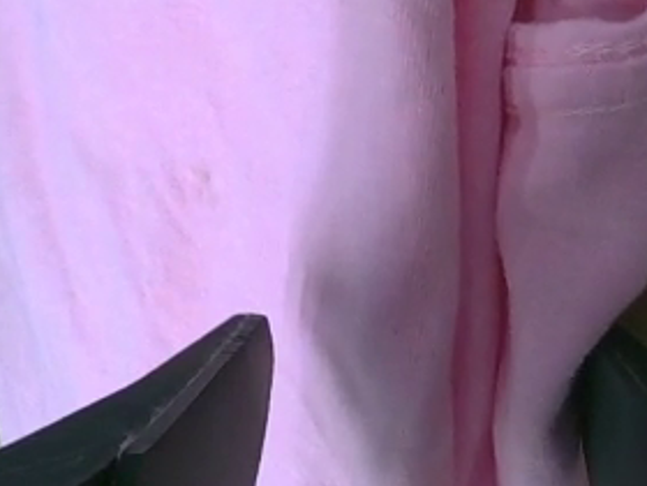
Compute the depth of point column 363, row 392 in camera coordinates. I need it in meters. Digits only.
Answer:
0.13
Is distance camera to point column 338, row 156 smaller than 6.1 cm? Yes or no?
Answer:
no
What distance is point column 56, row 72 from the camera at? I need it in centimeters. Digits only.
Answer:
21
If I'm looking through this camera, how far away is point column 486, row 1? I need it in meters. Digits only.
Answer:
0.11
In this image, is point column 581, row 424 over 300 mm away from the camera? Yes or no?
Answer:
no
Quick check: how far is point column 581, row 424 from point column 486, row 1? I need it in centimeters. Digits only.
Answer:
6
